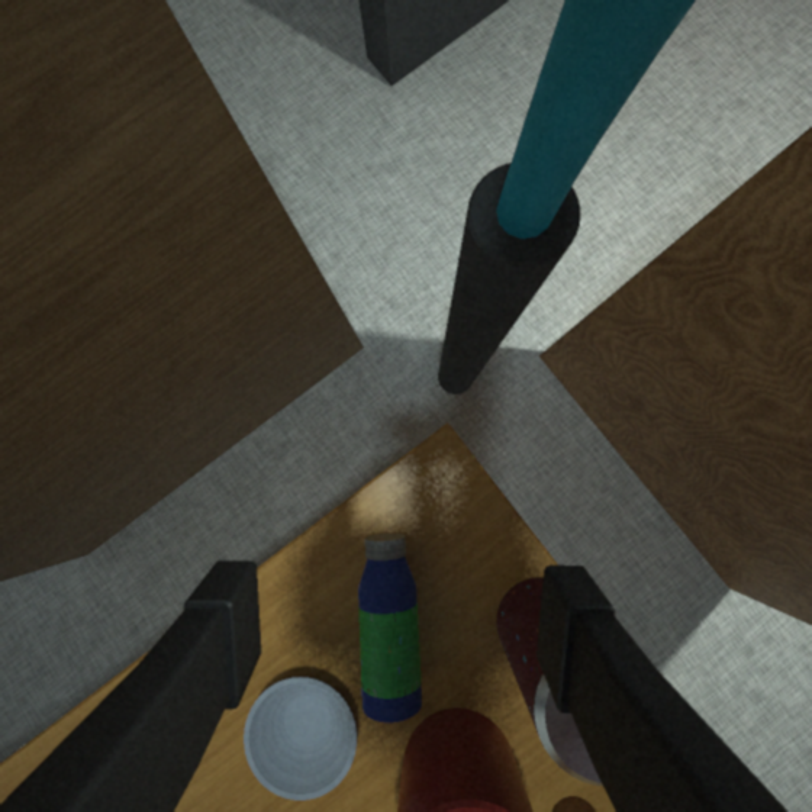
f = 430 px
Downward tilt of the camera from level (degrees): 83
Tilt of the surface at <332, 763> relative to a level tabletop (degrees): 47
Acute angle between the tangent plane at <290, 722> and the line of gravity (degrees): 87
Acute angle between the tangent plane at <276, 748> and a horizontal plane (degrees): 43
